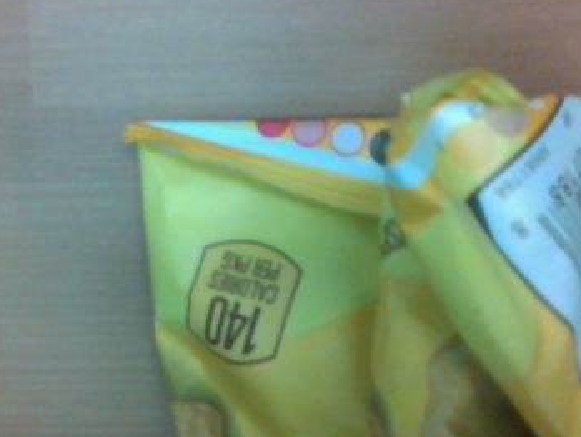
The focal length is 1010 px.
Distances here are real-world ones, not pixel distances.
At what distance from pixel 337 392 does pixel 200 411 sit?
19 millimetres

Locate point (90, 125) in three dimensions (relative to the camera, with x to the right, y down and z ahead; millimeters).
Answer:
(-30, -14, 152)

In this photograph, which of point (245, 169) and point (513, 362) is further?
point (245, 169)

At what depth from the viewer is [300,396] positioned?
5.31 inches

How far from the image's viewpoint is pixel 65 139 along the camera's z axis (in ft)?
0.501

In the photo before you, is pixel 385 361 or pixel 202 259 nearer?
pixel 385 361

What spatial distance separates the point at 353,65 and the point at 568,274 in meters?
0.054

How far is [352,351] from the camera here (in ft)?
0.446

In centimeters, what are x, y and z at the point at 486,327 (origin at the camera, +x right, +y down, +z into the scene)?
(2.0, 1.1, 10.4)

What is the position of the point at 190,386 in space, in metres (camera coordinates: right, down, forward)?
(-0.014, 0.023, 0.137)

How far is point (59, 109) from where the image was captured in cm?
15.2

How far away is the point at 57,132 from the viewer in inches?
6.02

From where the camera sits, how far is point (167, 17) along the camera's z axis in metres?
0.149

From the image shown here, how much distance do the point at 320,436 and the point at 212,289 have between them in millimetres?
25

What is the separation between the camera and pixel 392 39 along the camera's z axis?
14.7 centimetres

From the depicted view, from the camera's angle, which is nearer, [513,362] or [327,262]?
[513,362]

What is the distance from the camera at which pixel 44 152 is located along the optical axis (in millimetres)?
154

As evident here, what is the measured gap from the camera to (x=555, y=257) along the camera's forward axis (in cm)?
10.6

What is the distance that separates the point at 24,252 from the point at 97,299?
14 mm

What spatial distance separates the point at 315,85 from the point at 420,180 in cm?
4.5
